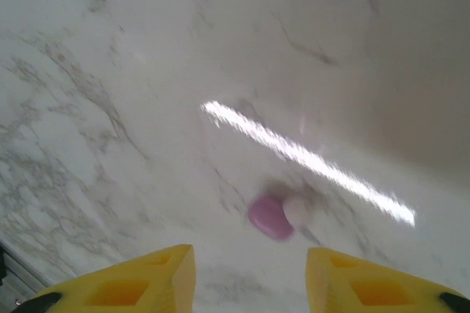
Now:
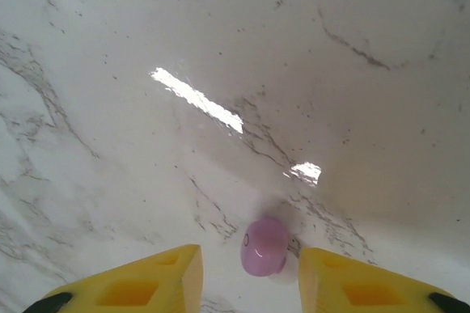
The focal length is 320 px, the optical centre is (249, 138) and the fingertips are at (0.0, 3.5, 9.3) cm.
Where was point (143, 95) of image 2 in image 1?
[176, 108]
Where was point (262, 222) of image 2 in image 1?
[272, 201]
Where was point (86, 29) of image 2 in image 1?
[135, 64]
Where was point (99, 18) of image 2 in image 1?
[143, 55]
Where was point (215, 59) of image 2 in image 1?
[220, 74]
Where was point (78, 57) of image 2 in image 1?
[131, 84]
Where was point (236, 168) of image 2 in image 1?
[246, 157]
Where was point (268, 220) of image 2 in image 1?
[276, 199]
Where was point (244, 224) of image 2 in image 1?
[258, 204]
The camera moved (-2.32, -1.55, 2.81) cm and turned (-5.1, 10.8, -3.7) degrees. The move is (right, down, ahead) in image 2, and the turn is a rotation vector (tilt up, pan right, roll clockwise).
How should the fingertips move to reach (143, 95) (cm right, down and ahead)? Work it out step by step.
Same point in image 1: (176, 108)
Lens distortion: small
Without the rotation = (176, 108) rotated by (5.1, -10.8, 3.7) degrees = (111, 69)
Disparity in x = 111 - 143 = -32 px
Pixels from centre = 111 - 249 = -138 px
Depth = (focal length * move right - pixels from centre * move ahead) / disparity = (320 * (-2.32) - (-138) * 2.81) / (-32) = (-742.4 - (-387.78)) / (-32) = -354.62 / (-32) = 11.1 cm
Right of the camera = (x - centre x) * depth / focal length = (143 - 249) * 11.1 / 320 = -3.7 cm
Down from the camera = (y - centre y) * depth / focal length = (95 - 138) * 11.1 / 320 = -1.5 cm
From the fingertips = (right, down, depth) - fingertips = (-3.7, -1.5, 11.1) - (0.0, 3.5, 9.3) = (-3.7, -5.0, 1.8) cm
Between the fingers? no
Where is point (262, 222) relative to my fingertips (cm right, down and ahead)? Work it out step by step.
Same point in image 1: (272, 201)
Lens distortion: small
Without the rotation = (272, 201) rotated by (5.1, -10.8, 3.7) degrees = (208, 171)
Disparity in x = 208 - 262 = -54 px
Pixels from centre = 208 - 249 = -41 px
Depth = (focal length * move right - pixels from centre * move ahead) / disparity = (320 * (-2.32) - (-41) * 2.81) / (-54) = (-742.4 - (-115.21)) / (-54) = -627.19 / (-54) = 11.6 cm
Right of the camera = (x - centre x) * depth / focal length = (262 - 249) * 11.6 / 320 = 0.5 cm
Down from the camera = (y - centre y) * depth / focal length = (222 - 138) * 11.6 / 320 = 3.0 cm
From the fingertips = (right, down, depth) - fingertips = (0.5, 3.0, 11.6) - (0.0, 3.5, 9.3) = (0.5, -0.5, 2.3) cm
Between the fingers? no
